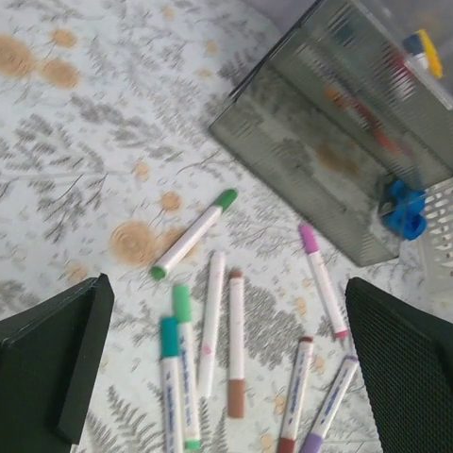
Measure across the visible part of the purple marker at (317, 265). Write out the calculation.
Real size ~ 12.6 cm
Opposite edges: (303, 224), (342, 338)
Size in the image = sqrt((342 - 303)**2 + (338 - 224)**2) = 120 px
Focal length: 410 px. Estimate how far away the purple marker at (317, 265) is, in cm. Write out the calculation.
Depth = focal length * real size / size in the image = 410 * 12.6 / 120 = 43.0 cm
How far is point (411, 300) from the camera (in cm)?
51.3
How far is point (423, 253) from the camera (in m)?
0.554
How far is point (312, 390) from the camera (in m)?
0.384
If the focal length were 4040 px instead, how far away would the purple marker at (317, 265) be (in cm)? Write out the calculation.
Depth = focal length * real size / size in the image = 4040 * 12.6 / 120 = 424.2 cm
